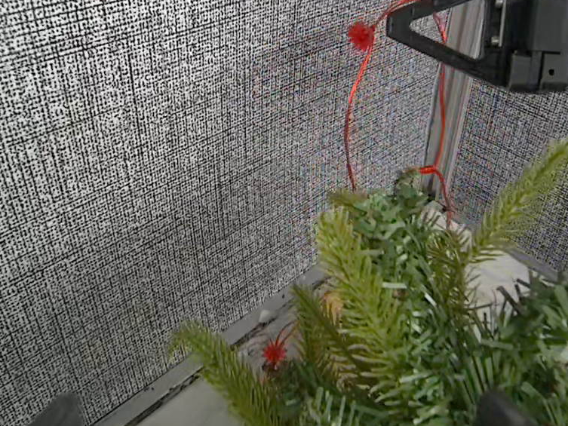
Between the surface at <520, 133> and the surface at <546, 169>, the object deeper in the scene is the surface at <520, 133>.
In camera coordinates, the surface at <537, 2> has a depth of 24.4 centimeters.
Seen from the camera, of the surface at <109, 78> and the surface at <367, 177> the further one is the surface at <367, 177>.
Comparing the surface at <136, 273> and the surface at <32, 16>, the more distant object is the surface at <136, 273>.
